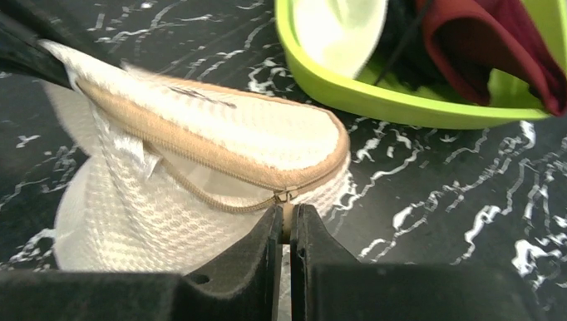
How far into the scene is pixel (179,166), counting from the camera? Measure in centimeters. About 15.5 centimeters.
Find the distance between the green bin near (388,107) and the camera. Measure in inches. About 11.3 inches.
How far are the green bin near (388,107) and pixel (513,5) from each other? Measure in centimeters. About 15.2 centimeters.
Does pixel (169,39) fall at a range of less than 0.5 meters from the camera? Yes.
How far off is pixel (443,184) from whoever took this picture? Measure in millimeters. About 340 millimeters.
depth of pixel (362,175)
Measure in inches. About 13.1 inches.
